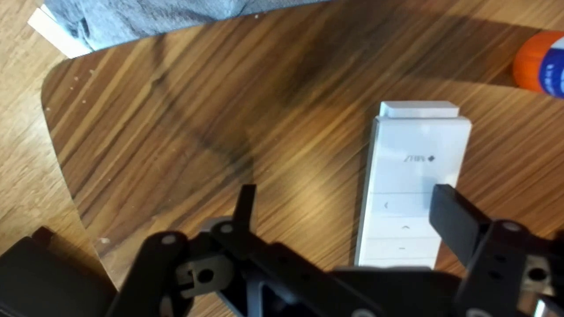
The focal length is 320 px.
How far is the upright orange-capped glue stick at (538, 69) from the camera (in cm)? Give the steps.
Actual span ~ 2.7 cm
Edges: (538, 33), (538, 92)
Apparent span = 92 - 33 = 59 px
Distance from the camera = focal length * actual span / apparent span = 320 * 2.7 / 59 = 14.6 cm
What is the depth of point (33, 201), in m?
1.23
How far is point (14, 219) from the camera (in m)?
1.26
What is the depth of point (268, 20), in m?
0.14
